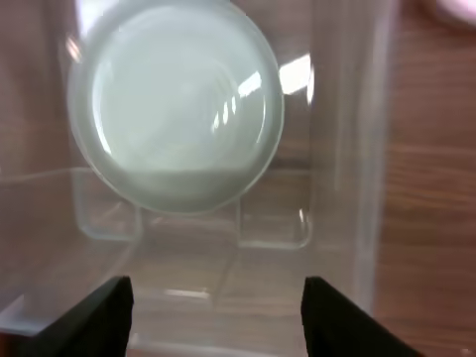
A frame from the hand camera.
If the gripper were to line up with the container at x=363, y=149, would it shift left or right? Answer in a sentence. Relative to the end effector, the container at x=363, y=149 falls on the right.
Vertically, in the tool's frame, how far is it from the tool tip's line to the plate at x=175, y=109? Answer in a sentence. In the gripper frame, the plate at x=175, y=109's up/down displacement from the approach line is 6 mm up.
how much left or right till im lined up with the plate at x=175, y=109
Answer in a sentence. The TCP must translate sideways to align with the plate at x=175, y=109, by 34 mm left.
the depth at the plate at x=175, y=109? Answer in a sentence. The estimated depth of the plate at x=175, y=109 from the camera is 292 mm.
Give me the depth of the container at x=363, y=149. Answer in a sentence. The container at x=363, y=149 sits 285 mm from the camera.
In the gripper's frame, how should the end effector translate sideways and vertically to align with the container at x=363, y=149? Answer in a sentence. In the gripper frame, pointing the fingers straight at the container at x=363, y=149 calls for a shift of 134 mm right and 25 mm down.
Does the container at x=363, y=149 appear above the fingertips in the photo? Yes.
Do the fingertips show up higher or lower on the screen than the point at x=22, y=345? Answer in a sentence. The fingertips are higher in the camera image.
